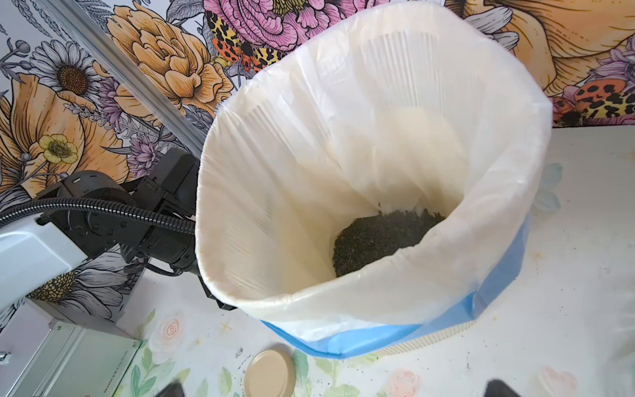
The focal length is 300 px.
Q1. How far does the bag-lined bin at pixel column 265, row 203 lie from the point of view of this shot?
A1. The bag-lined bin at pixel column 265, row 203 sits about 34.1cm away.

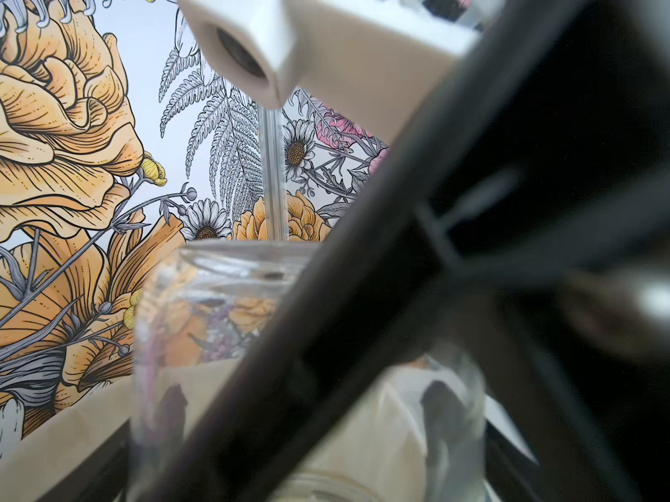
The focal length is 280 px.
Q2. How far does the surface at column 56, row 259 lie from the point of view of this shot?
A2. The surface at column 56, row 259 sits about 27.2cm away.

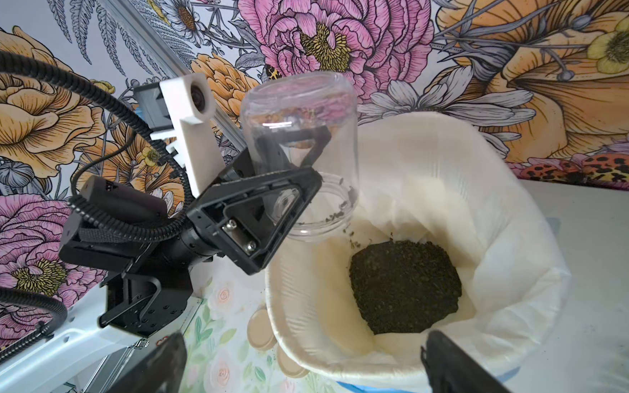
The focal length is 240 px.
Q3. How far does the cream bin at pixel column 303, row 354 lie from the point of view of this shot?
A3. The cream bin at pixel column 303, row 354 sits about 21.8cm away.

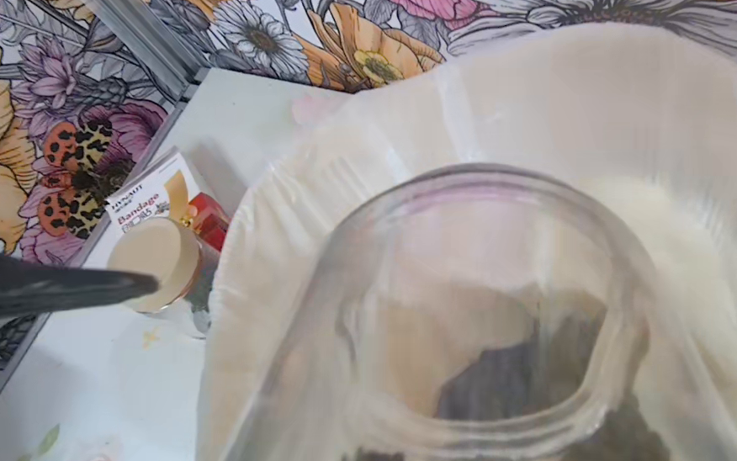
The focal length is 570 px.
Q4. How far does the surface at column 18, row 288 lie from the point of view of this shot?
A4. The surface at column 18, row 288 sits about 15.2cm away.

